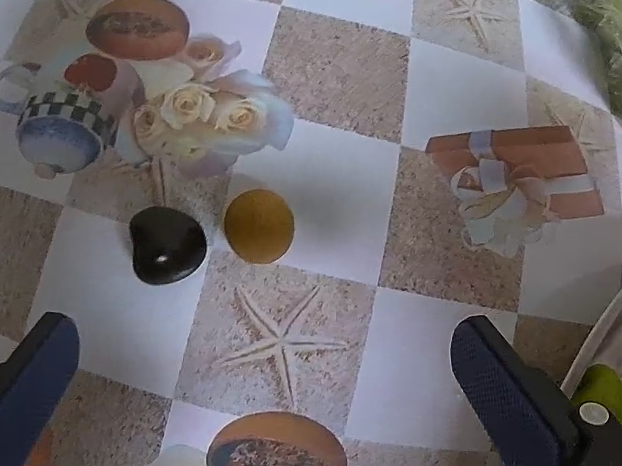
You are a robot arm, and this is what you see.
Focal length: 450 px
[request] What's the z-distance of the small brown-yellow round fruit from the camera? Tell me briefly.
[reply] In camera coordinates, the small brown-yellow round fruit has a depth of 0.16 m.
[request] I'm wondering whether the dark cherry is less wide than 0.014 m. (Y/N)
[reply] N.
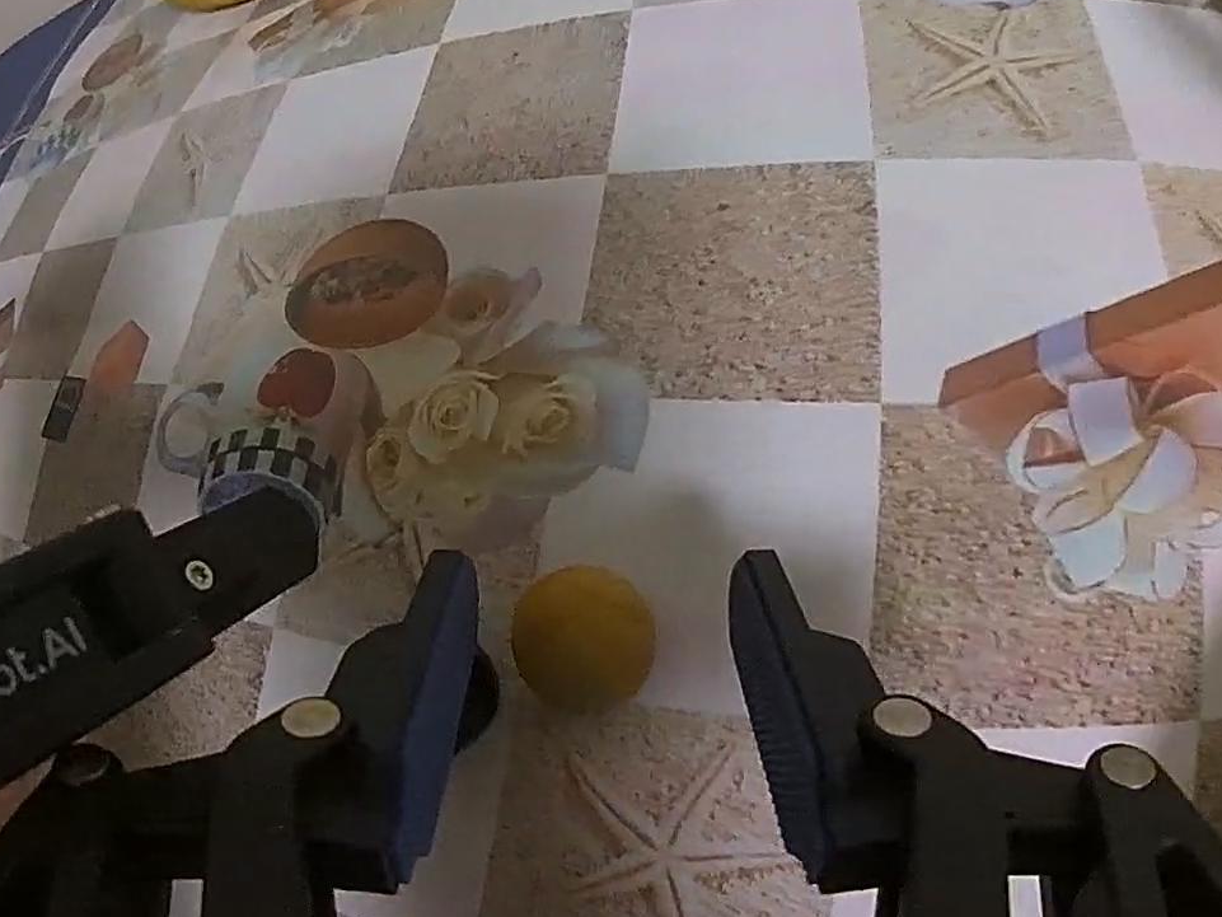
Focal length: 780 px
[request] What's the z-distance of the small yellow fruit from the camera? Tell me briefly.
[reply] In camera coordinates, the small yellow fruit has a depth of 0.13 m.
